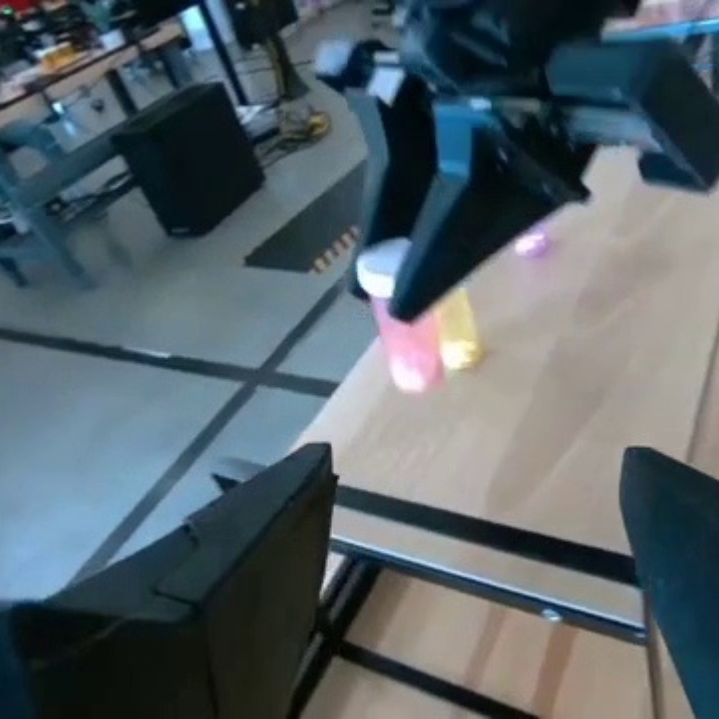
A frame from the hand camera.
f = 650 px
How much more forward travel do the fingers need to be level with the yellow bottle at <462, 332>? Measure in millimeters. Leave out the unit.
245
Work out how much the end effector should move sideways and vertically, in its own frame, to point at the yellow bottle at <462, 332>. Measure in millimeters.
right by 6 and down by 50
